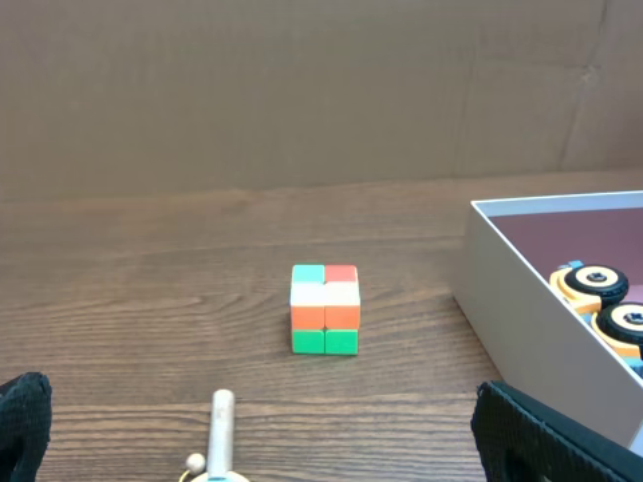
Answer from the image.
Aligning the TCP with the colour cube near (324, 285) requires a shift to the right.
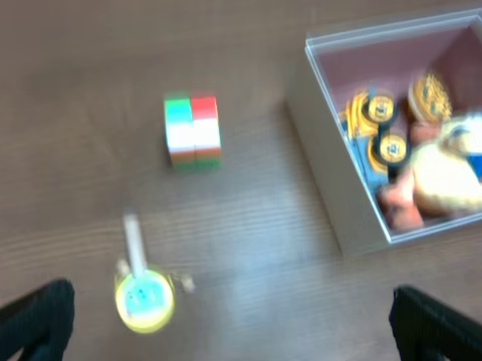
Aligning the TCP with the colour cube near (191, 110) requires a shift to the left.
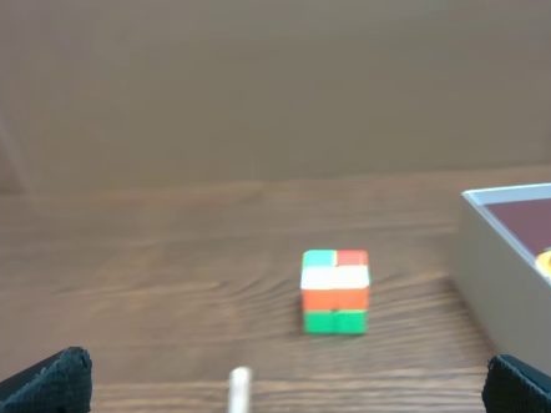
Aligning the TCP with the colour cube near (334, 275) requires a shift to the right.
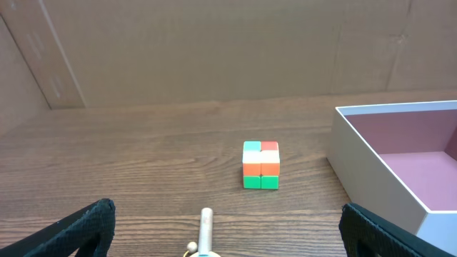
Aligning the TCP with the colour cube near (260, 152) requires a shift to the right.
